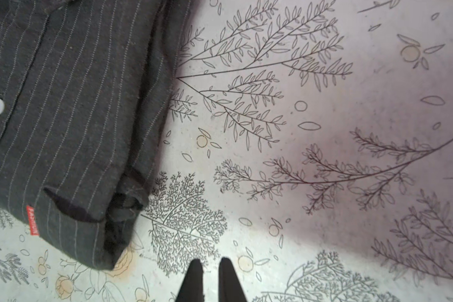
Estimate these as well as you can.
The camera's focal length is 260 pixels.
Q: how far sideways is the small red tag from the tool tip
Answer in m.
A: left 0.116 m
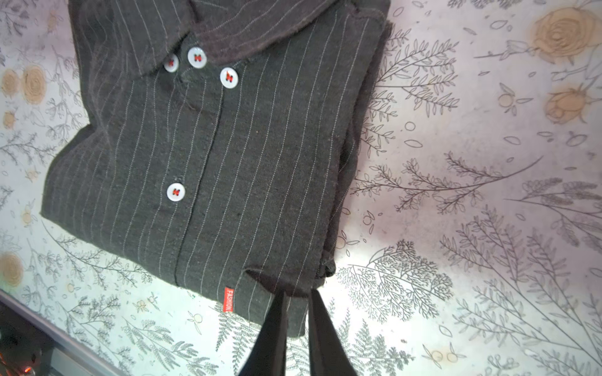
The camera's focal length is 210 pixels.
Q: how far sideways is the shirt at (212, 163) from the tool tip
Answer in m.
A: left 0.054 m
